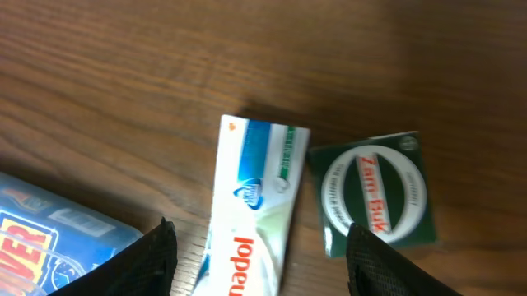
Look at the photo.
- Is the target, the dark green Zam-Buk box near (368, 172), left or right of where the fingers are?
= right
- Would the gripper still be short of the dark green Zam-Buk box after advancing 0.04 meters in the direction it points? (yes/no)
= yes
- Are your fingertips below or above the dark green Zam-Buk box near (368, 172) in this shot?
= below
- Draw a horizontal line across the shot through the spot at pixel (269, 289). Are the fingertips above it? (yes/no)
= yes
